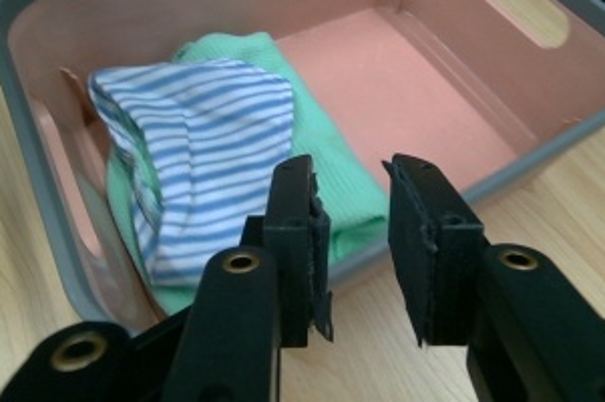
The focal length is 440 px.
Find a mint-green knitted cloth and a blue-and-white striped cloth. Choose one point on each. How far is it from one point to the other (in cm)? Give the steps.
Mint-green knitted cloth: at (354, 199), depth ~ 21.3 cm
Blue-and-white striped cloth: at (197, 115), depth ~ 24.2 cm
Gap across the image ~ 9.5 cm
Depth gap = 24.2 - 21.3 = 2.9 cm
Total distance = sqrt(gap across the image**2 + depth gap**2) = sqrt(9.5**2 + 2.9**2) = 9.9 cm
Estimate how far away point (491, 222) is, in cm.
25.3
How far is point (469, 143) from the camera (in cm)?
27.7
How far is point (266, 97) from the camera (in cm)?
24.2
